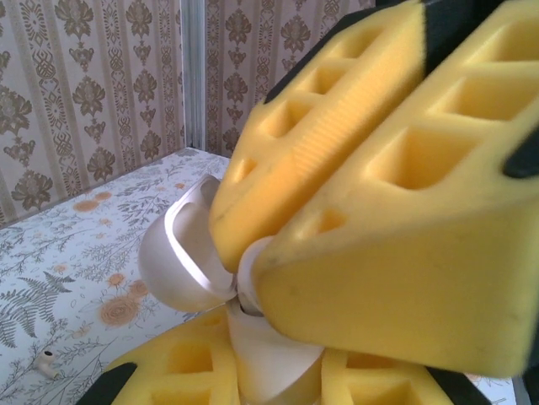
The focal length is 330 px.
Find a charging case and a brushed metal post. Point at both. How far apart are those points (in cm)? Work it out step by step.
Charging case: pixel (180, 261), depth ≈ 5.5 cm
Brushed metal post: pixel (194, 76), depth ≈ 82.2 cm
Difference across the image ≈ 37.4 cm
Depth difference = 82.2 − 5.5 = 76.7 cm
Total distance = √(difference across the image² + depth difference²) = √(37.4² + 76.7²) = 85.3 cm
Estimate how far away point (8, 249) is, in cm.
46.2
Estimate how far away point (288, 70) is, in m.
0.73
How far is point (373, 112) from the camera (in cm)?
6.5
